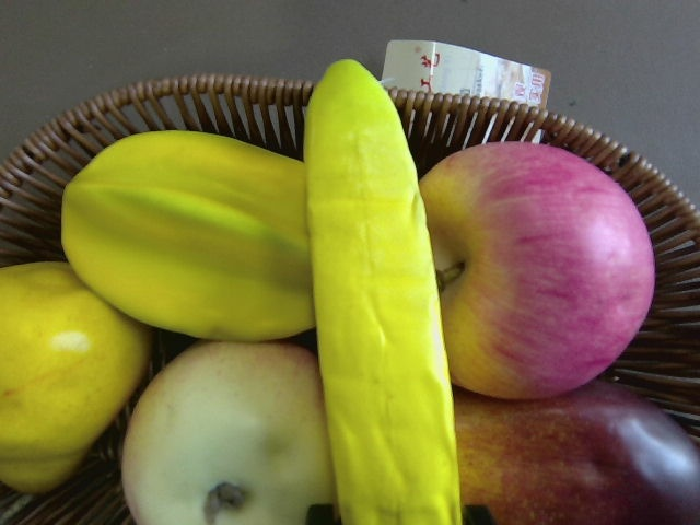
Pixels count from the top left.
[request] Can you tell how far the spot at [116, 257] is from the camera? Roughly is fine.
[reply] 17 cm.
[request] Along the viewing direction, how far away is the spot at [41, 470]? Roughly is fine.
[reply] 17 cm.
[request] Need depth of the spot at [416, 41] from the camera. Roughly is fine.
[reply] 21 cm.
